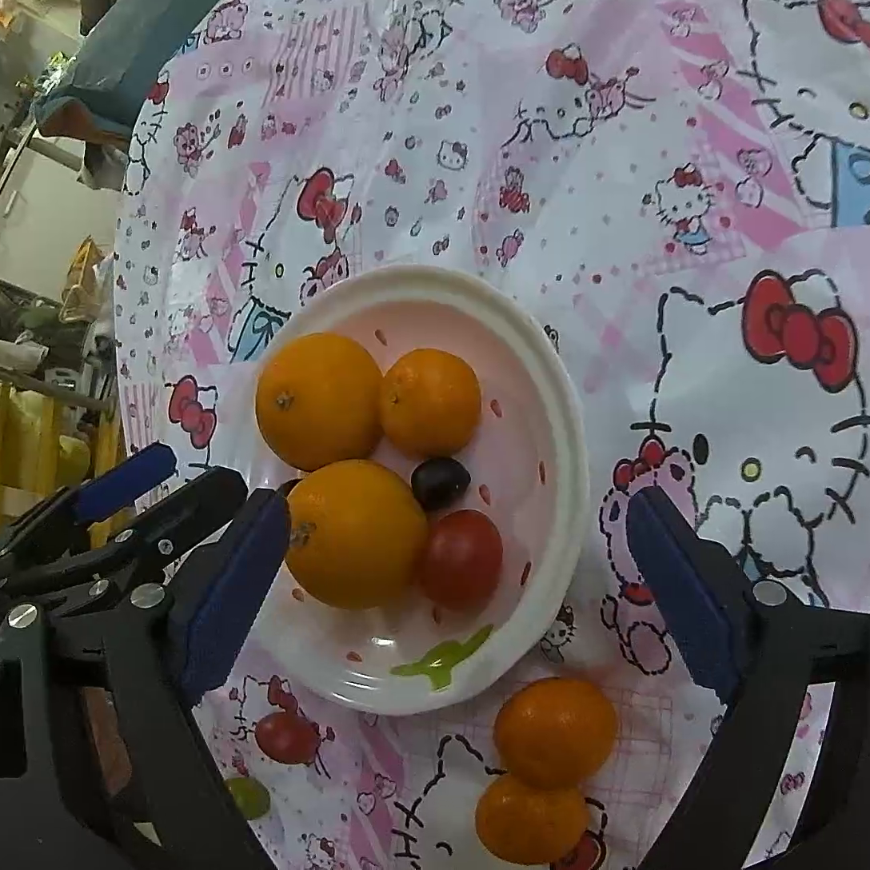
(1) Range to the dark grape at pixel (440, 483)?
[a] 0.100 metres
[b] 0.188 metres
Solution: b
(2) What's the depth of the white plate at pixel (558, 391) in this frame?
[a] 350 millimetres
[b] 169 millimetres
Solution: b
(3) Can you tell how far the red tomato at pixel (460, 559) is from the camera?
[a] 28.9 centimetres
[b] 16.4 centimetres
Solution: b
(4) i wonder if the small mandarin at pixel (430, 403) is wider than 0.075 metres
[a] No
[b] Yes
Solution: a
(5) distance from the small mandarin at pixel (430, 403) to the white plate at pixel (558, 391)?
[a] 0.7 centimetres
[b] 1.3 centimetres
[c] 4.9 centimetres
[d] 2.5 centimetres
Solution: c
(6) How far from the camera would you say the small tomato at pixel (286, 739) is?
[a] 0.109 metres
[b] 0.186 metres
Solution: b
